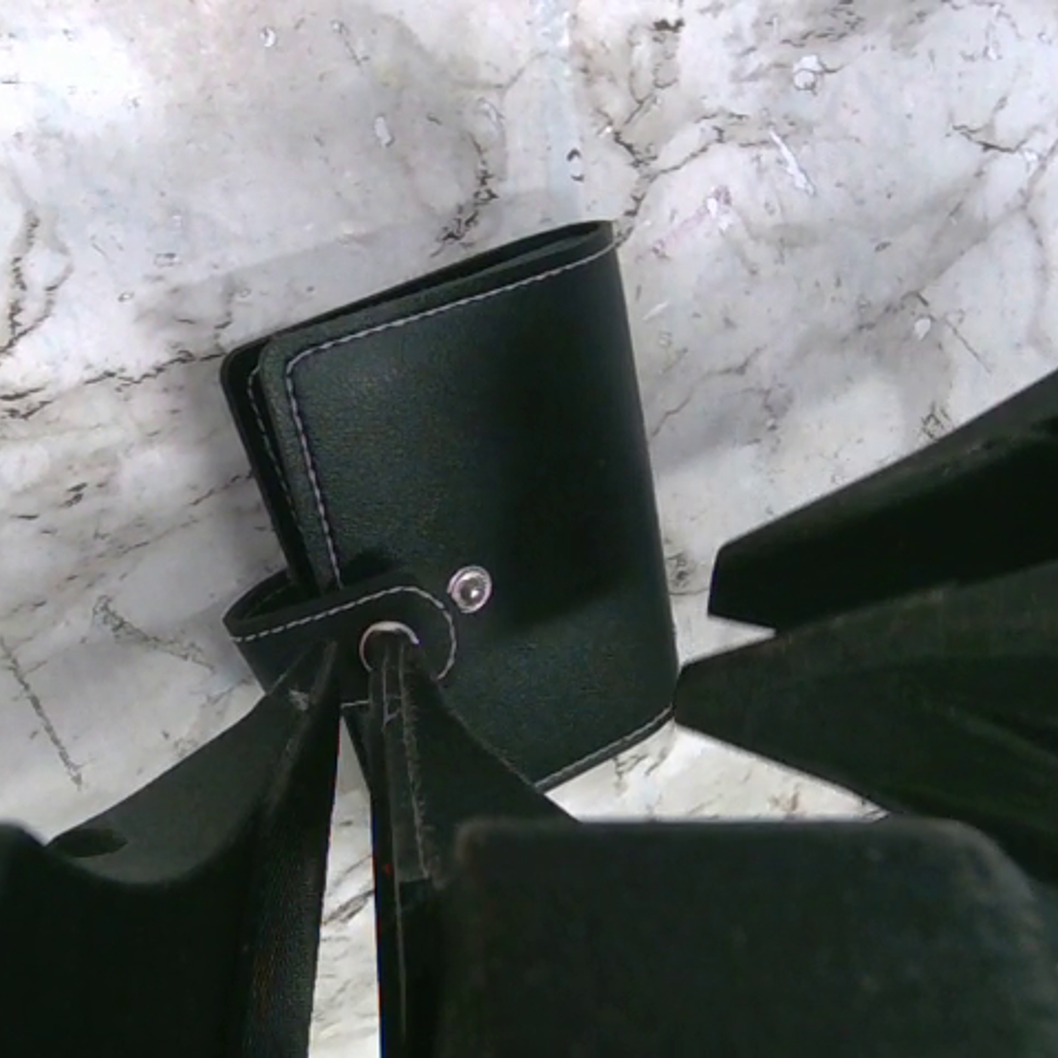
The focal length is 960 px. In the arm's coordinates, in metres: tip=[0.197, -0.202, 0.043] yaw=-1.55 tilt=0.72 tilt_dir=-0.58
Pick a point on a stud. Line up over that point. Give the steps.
Stud: at (468, 587)
Where the gripper would land: (296, 606)
Error right in the picture ≈ 0.028 m
Error up in the picture ≈ 0.004 m
Picture right, in the arm's axes = (cos(yaw), sin(yaw)) = (cos(-1.55), sin(-1.55)) = (0.021, -1.000)
Picture up, in the arm's axes = (-sin(yaw), cos(yaw)) = (1.000, 0.021)
Move = error right * picture right + error up * picture up = 0.028 * (0.021, -1.000) + 0.004 * (1.000, 0.021) = (0.005, -0.028) m
New position = tip + move = (0.197, -0.202) + (0.005, -0.028) = (0.202, -0.230) m
Length of the move = sqrt(0.005^2 + (-0.028)^2) = 0.028 m
Lined up already (within 0.02 m)? 0.028 >= 0.02, so no
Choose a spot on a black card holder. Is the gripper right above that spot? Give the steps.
Black card holder: at (463, 474)
Where the gripper would land: (296, 606)
Error right in the picture ≈ 0.027 m
Error up in the picture ≈ 0.024 m
Picture right, in the arm's axes = (cos(yaw), sin(yaw)) = (cos(-1.55), sin(-1.55)) = (0.021, -1.000)
Picture up, in the arm's axes = (-sin(yaw), cos(yaw)) = (1.000, 0.021)
Move = error right * picture right + error up * picture up = 0.027 * (0.021, -1.000) + 0.024 * (1.000, 0.021) = (0.025, -0.026) m
New position = tip + move = (0.197, -0.202) + (0.025, -0.026) = (0.222, -0.228) m
Length of the move = sqrt(0.025^2 + (-0.026)^2) = 0.036 m
Lined up (within 0.02 m)? 0.036 >= 0.02, so no
